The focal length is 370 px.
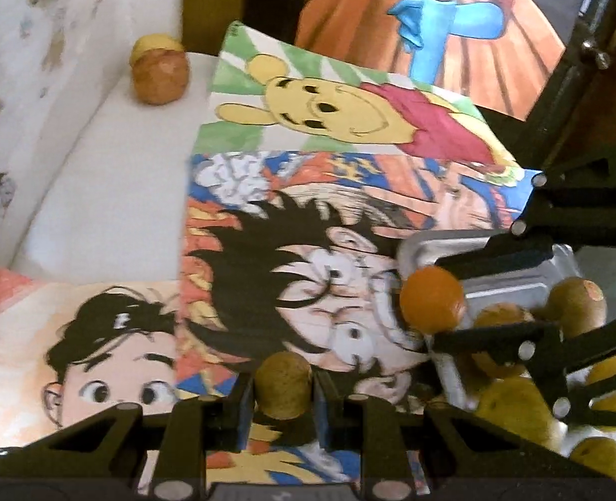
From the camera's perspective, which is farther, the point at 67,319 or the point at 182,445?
the point at 67,319

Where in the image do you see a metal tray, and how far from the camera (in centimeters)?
(425,245), 27.0 centimeters

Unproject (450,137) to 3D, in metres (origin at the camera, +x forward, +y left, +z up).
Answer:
(0.416, -0.174, 0.141)

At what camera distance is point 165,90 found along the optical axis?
0.335m

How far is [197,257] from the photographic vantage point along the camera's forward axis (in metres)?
0.234

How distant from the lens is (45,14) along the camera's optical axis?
15.0 cm

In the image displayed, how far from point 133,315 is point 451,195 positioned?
273 millimetres

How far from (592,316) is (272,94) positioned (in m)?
0.381

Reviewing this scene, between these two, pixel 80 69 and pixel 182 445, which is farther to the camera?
pixel 80 69

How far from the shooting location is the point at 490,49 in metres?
0.642

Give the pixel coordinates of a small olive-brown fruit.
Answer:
(282,386)

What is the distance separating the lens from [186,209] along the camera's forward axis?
0.849 ft

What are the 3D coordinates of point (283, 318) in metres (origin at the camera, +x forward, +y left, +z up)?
(0.219, 0.015, -0.040)

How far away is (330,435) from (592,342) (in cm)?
10.8

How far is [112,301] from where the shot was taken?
0.202 m

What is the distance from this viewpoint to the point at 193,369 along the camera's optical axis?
187 millimetres

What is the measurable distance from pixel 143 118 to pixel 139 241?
165mm

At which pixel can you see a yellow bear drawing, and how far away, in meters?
[330,105], 0.404 meters

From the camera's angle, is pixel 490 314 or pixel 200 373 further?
pixel 490 314

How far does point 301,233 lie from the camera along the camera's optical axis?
0.873 ft
